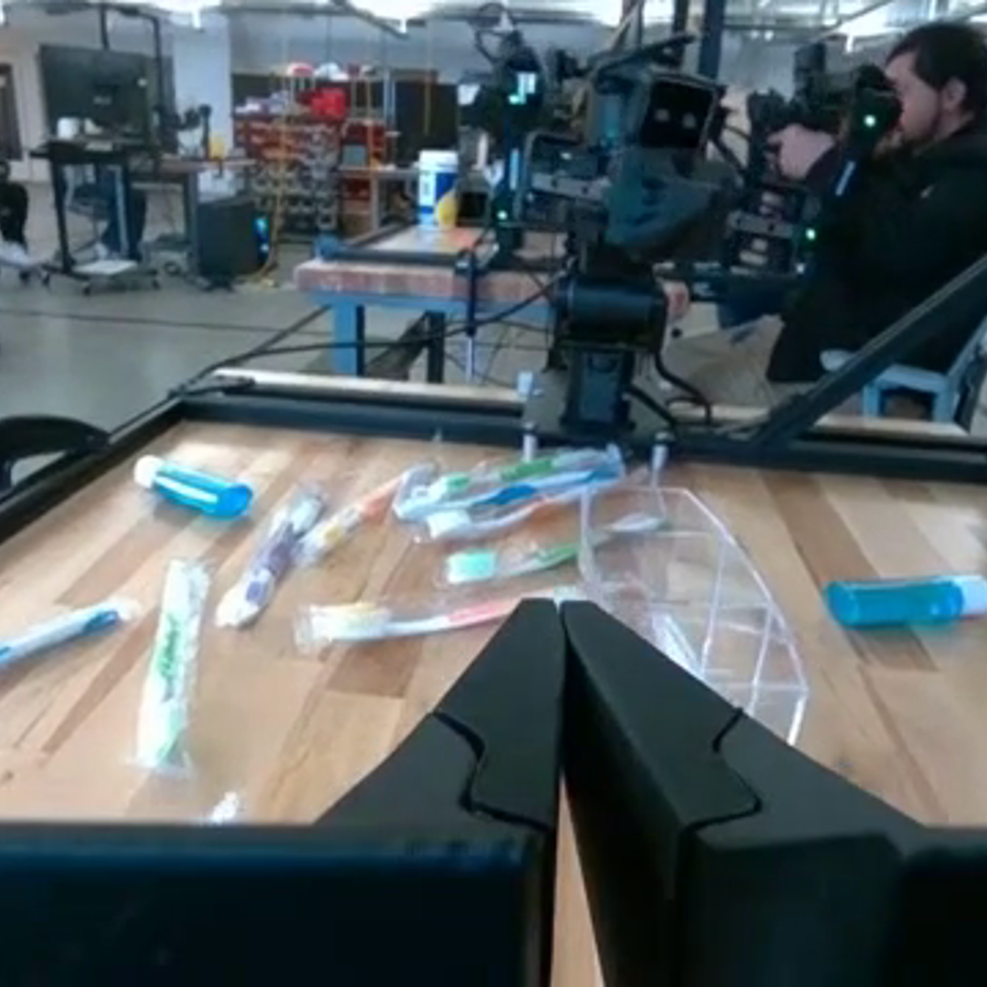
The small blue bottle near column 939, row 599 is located 16.3 inches from the end effector's fingertips.
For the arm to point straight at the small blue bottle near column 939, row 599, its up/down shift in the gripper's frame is 5.7 inches down.
